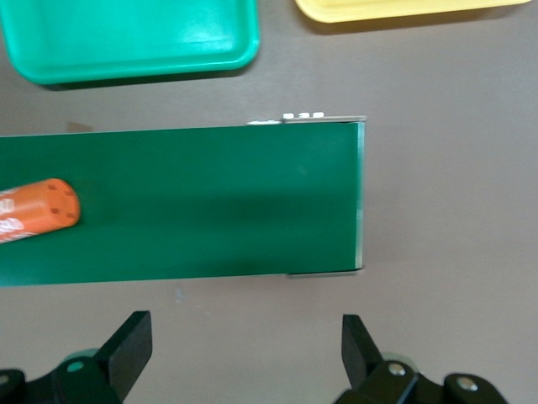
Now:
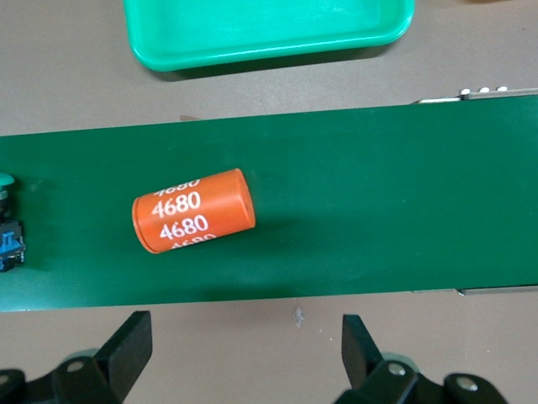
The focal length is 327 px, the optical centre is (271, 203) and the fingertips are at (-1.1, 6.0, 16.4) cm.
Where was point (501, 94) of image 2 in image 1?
[314, 120]
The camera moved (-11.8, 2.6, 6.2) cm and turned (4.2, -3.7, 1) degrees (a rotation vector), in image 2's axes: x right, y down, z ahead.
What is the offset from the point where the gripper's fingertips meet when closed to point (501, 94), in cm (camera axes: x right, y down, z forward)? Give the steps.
In image 1: (314, 120)
Lens distortion: small
With the camera's turn undone = (314, 120) rotated by (-4.2, 3.7, -1) degrees = (334, 143)
Parallax in x = 334 - 501 = -167 px
Pixels from centre = 334 - 271 = 63 px
Depth = (focal length · move right - pixels from centre · move ahead) / parallax = (327 · (-11.8) - 63 · 6.2) / (-167) = (-3858.6 - 390.6) / (-167) = -4249.2 / (-167) = 25.4 cm
Right of the camera ≈ 18.2 cm
Down from the camera ≈ -8.6 cm
From the fingertips = (right, down, depth) - fingertips = (18.2, -8.6, 25.4) - (-1.1, 6.0, 16.4) = (19.3, -14.6, 9.0) cm
If I closed now, would that point be between the fingertips? no
